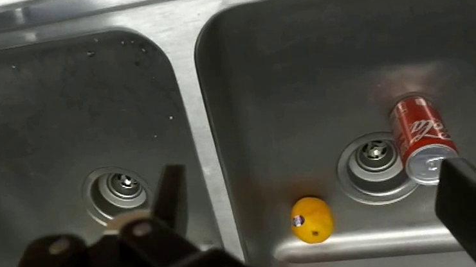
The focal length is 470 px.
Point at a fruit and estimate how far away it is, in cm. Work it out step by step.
Location: (312, 222)
Opposite edges: (312, 197), (312, 242)
Apparent span = 242 − 197 = 45 px
Physical span ≈ 6.1 cm
Depth = focal length × physical span ÷ apparent span = 470 × 6.1 ÷ 45 = 63.7 cm
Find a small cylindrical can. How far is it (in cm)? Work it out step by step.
Location: (424, 142)
Opposite edges: (399, 151), (445, 128)
Apparent span = √((445 − 399)² + (151 − 128)²) = 51 px
Physical span ≈ 5.5 cm
Depth = focal length × physical span ÷ apparent span = 470 × 5.5 ÷ 51 = 50.7 cm
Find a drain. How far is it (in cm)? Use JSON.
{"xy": [375, 181], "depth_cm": 66.5}
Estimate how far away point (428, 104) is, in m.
0.554
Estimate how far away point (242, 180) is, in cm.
57.8
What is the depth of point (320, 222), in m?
0.617
